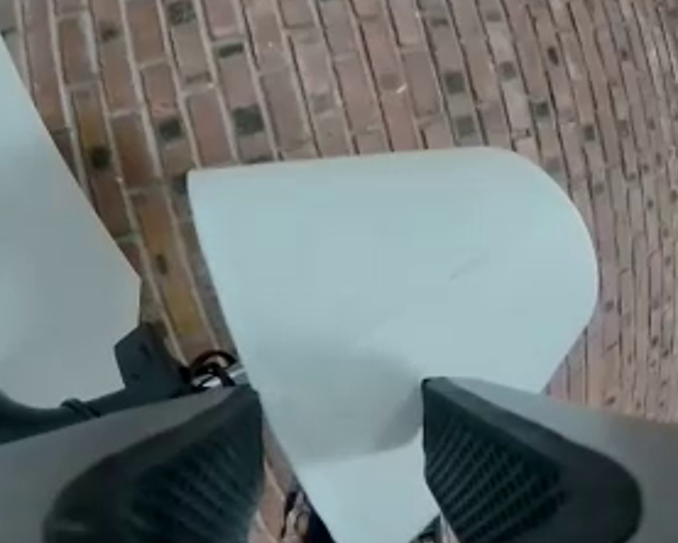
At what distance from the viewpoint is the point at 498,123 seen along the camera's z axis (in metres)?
0.611

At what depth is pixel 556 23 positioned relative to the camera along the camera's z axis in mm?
590

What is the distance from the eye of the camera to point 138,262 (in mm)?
537

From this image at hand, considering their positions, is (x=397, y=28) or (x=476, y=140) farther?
(x=476, y=140)

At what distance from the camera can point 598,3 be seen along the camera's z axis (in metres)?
0.601

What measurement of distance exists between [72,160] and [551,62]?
2.933 feet

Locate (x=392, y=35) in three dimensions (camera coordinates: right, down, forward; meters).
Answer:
(0.092, -0.392, 0.535)

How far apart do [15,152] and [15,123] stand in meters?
0.032

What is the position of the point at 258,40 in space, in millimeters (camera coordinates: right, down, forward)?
(-128, -356, 495)

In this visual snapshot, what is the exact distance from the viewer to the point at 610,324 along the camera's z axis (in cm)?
79.0

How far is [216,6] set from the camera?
1.534 feet

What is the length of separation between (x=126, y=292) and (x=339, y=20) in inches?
20.92

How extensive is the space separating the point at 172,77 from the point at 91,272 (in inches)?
12.33

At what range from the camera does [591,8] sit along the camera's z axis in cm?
60.0

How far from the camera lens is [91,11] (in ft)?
1.400

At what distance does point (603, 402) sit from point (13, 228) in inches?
47.19

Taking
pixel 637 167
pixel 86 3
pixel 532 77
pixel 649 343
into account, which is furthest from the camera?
pixel 649 343

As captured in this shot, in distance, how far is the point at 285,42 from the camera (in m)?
0.504

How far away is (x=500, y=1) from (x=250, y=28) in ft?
1.574

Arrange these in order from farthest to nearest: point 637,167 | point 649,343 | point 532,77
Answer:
point 649,343, point 637,167, point 532,77

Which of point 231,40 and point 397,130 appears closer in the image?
point 231,40

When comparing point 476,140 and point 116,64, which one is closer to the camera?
point 116,64

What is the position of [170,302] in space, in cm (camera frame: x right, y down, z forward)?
(-26.5, 5.4, 56.1)
